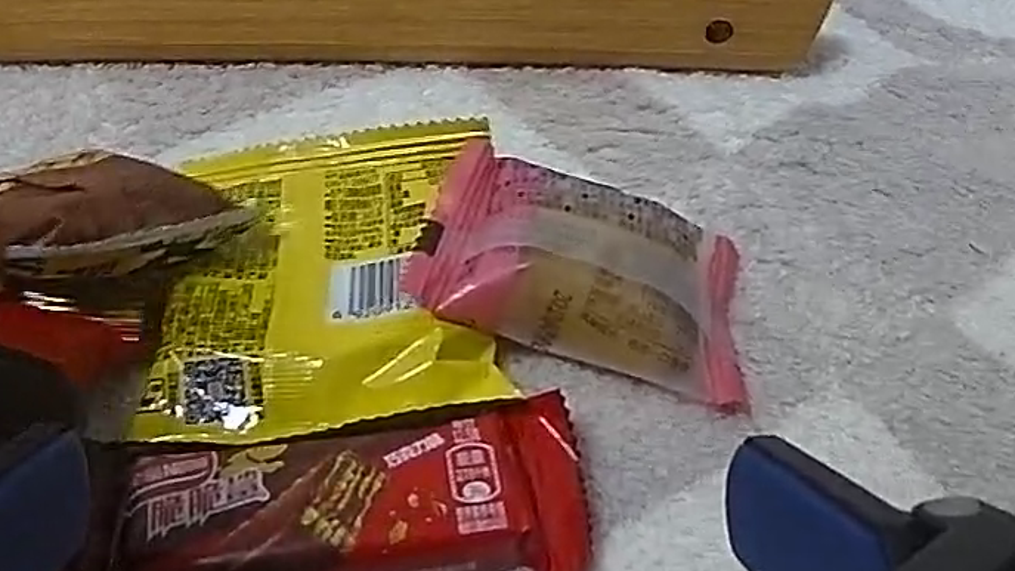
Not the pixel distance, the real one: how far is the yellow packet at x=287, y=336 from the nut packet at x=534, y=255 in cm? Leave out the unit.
4.9

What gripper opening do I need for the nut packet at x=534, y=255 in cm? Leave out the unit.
3.4

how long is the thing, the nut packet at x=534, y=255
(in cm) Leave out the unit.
6.4

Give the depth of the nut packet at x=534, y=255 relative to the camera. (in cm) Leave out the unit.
20.4

